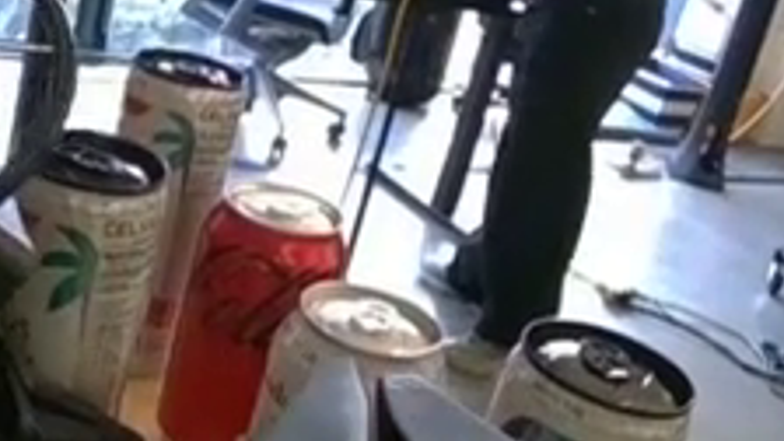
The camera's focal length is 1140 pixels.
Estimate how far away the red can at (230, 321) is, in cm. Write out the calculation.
Physical size ≈ 12.9 cm
Opposite edges: (164, 438), (305, 192)
Apparent size = √((305 − 164)² + (438 − 192)²) = 284 px
Depth = focal length × physical size / apparent size = 1140 × 12.9 / 284 = 51.8 cm
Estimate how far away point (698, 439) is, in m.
2.607
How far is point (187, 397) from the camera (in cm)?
50.6
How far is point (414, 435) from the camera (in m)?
0.086
